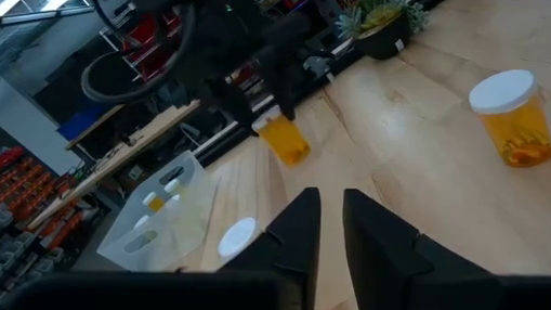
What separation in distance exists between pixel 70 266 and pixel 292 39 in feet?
13.799

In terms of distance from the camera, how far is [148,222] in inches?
21.04

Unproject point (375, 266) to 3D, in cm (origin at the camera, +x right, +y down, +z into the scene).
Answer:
(2.1, 2.4, 7.4)

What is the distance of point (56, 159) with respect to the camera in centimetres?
471.1

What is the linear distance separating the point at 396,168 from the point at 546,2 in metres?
0.315

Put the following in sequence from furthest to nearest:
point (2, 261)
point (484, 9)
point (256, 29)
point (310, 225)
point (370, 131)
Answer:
point (2, 261) → point (484, 9) → point (370, 131) → point (256, 29) → point (310, 225)

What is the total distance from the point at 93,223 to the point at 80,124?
3.394 ft

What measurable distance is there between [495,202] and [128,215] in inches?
22.05

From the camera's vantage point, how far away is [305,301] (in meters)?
0.063

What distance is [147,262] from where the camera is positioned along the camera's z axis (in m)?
0.551

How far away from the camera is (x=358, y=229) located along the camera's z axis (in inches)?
3.33

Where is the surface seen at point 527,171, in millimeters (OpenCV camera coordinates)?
(198, 13, 257)

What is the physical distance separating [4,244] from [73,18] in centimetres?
265.6

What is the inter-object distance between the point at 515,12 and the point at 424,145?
0.887 feet

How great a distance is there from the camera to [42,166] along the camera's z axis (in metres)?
3.898

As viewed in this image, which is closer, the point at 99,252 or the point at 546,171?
the point at 546,171

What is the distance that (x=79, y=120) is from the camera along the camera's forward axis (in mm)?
3641

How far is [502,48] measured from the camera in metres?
0.409

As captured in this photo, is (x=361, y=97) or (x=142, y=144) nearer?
(x=361, y=97)

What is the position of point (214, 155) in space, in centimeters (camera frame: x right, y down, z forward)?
(-13.6, 0.1, 81.0)

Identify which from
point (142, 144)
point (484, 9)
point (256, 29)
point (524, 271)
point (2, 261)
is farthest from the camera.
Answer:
point (2, 261)

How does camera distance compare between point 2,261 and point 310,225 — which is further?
point 2,261

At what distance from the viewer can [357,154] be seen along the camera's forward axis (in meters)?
0.436
